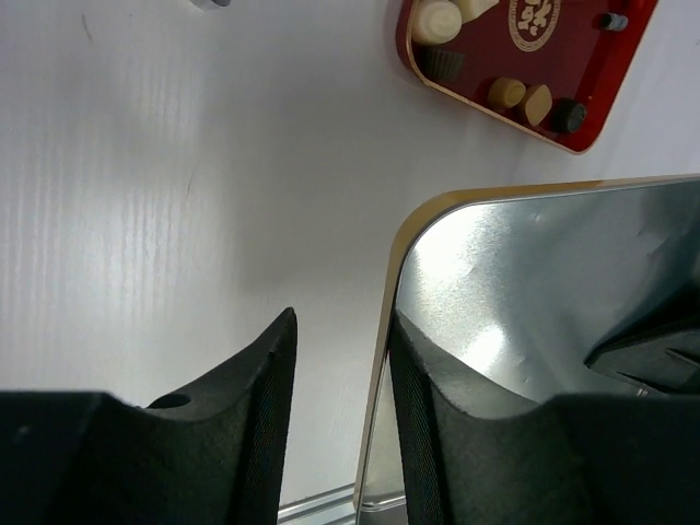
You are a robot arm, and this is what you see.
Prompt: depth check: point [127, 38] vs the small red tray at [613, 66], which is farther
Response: the small red tray at [613, 66]

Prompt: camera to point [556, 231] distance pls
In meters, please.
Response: 0.16 meters

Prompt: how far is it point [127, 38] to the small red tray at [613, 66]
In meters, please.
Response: 0.38 meters

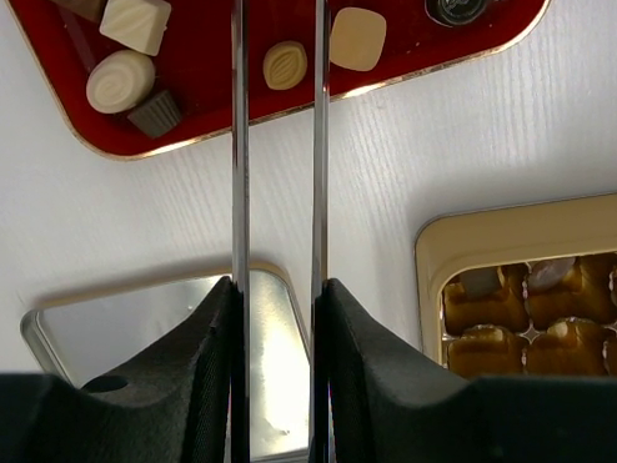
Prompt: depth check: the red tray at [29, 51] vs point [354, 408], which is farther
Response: the red tray at [29, 51]

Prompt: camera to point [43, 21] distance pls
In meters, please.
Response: 0.23 meters

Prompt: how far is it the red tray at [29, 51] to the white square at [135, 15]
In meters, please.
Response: 0.07 meters

